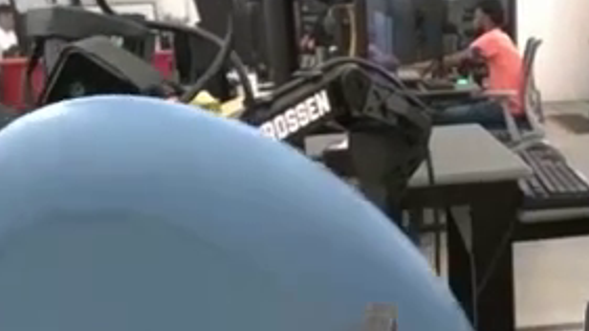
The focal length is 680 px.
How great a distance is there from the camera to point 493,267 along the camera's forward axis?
1273mm

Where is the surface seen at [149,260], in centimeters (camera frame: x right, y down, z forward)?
(-4.5, 3.1, 22.9)

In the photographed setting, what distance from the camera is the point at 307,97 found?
1.945 ft

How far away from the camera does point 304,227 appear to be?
20.7 cm

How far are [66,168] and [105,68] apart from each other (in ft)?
0.592

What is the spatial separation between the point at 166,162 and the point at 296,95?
37.8cm

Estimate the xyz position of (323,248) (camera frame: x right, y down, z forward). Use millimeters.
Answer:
(9, 25, 206)

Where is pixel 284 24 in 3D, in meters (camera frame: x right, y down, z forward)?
(-0.012, -0.253, 1.276)

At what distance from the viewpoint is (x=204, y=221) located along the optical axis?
0.712 feet

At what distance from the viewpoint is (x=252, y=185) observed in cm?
21.2

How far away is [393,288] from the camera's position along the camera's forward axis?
0.664 ft

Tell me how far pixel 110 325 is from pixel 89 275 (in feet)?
0.064

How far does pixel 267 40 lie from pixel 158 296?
3.616 ft

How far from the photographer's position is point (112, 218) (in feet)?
0.758

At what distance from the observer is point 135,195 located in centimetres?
22.5

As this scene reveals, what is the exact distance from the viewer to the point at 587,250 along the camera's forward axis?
3.616 m

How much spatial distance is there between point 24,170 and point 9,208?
0.015 meters

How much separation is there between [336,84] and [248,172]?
1.345 feet
